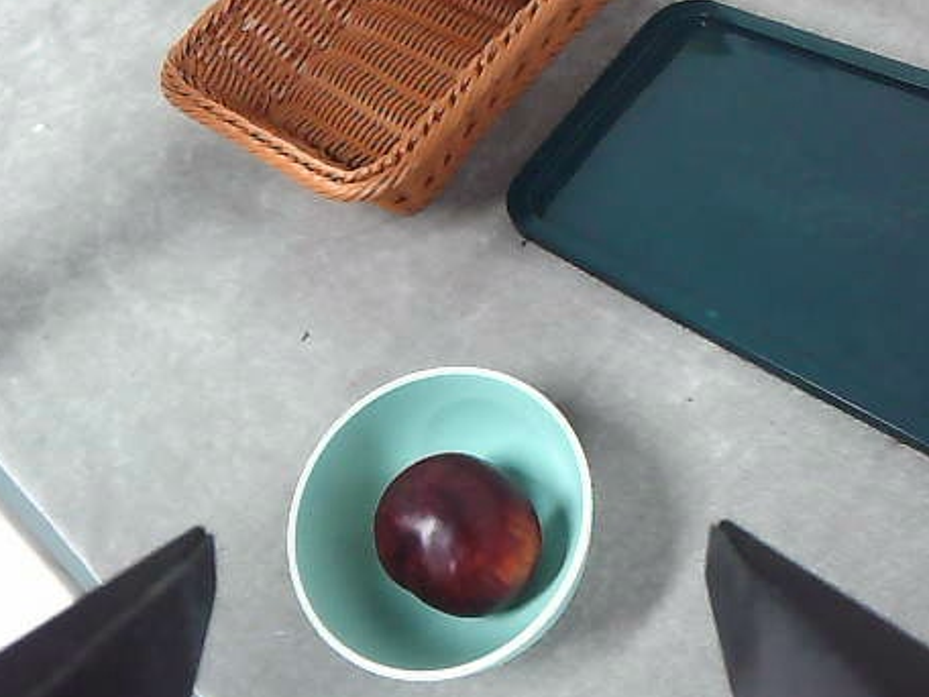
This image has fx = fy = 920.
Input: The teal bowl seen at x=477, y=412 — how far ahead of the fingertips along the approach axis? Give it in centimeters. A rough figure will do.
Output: 23
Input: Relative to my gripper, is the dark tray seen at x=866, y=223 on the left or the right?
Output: right
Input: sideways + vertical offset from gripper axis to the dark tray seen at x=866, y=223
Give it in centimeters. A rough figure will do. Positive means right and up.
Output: [18, -3]
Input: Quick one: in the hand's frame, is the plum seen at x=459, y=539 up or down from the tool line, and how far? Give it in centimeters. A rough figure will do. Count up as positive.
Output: -12
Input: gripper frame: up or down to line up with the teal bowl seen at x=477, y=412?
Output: down
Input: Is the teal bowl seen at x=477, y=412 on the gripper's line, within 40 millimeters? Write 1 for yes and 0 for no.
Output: 0
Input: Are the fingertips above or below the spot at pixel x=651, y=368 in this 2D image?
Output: below
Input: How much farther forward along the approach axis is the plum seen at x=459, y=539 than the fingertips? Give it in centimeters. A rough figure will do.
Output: 18
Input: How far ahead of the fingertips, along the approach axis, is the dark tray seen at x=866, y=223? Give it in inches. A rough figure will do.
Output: 11
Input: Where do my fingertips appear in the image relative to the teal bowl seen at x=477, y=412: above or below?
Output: below
